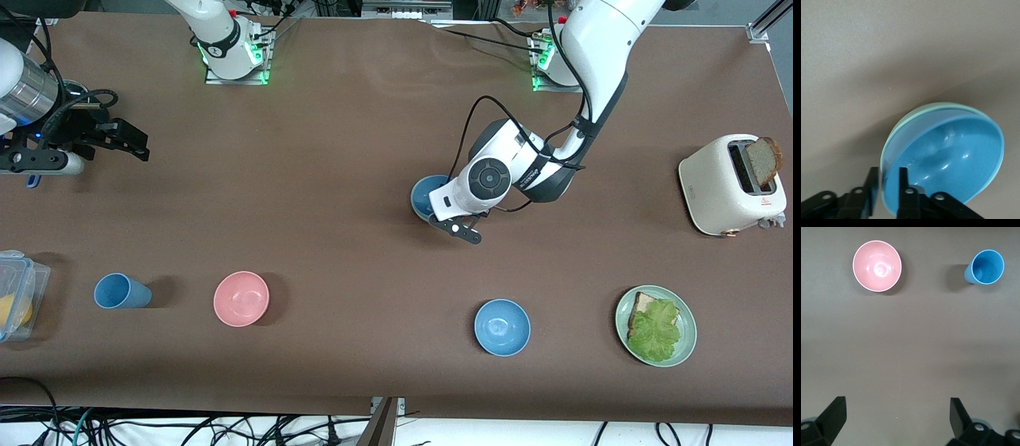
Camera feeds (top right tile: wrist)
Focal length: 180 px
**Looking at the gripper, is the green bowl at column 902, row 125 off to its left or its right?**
right

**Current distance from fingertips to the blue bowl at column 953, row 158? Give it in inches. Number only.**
3.8

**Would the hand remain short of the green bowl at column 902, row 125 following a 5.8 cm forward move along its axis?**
no

